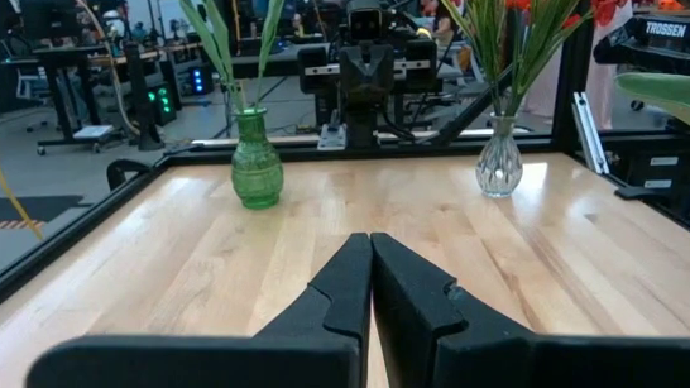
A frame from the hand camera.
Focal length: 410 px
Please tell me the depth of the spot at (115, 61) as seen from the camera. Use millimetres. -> The camera is 4057 mm from the spot at (115, 61).
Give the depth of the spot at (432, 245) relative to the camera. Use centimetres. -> It's 46.1 cm away.
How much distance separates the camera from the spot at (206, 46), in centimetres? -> 48.5 cm or so.
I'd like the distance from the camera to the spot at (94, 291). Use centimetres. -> Estimated at 40.0 cm.
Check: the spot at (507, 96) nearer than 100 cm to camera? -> yes
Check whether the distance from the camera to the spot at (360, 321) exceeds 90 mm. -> no
